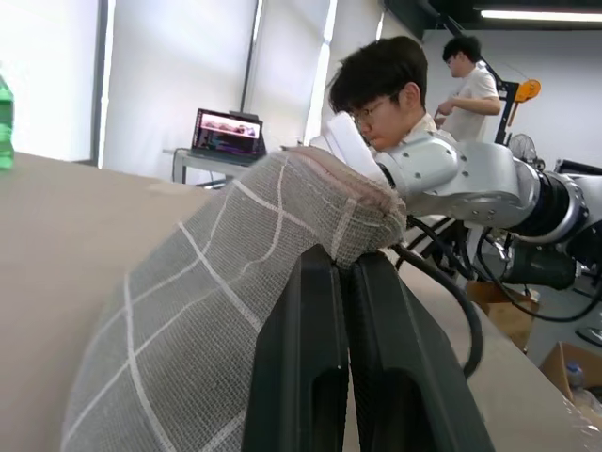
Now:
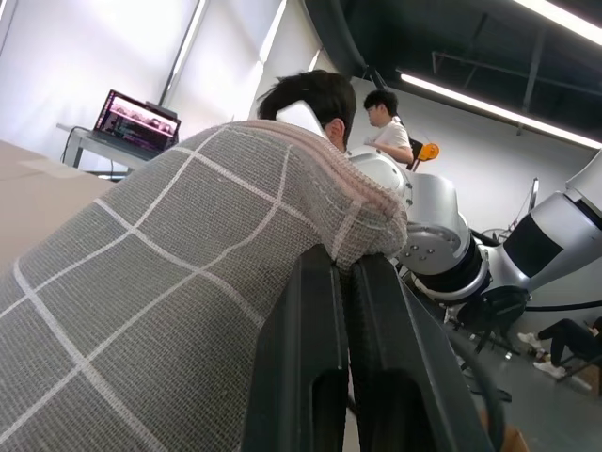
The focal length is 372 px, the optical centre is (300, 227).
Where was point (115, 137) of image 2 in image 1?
[209, 149]
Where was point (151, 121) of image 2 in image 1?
[237, 128]
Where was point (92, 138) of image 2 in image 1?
[192, 156]
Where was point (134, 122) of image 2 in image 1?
[223, 133]
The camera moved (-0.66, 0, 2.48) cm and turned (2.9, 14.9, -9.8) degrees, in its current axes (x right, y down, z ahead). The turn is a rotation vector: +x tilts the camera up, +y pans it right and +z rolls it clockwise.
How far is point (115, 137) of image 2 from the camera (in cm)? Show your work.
Match in image 1: (209, 149)
Lens distortion: small
With the camera's turn undone = (209, 149) rotated by (-2.9, -14.9, 9.8) degrees = (114, 137)
Disparity in x = 114 - 115 = -1 px, too small to triangulate
Estimated depth ~ 124.7 cm
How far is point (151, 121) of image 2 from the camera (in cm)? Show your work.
Match in image 1: (237, 128)
Lens distortion: small
With the camera's turn undone = (237, 128) rotated by (-2.9, -14.9, 9.8) degrees = (151, 123)
Disparity in y = 123 - 121 = 2 px, too small to triangulate
Estimated depth ~ 129.4 cm
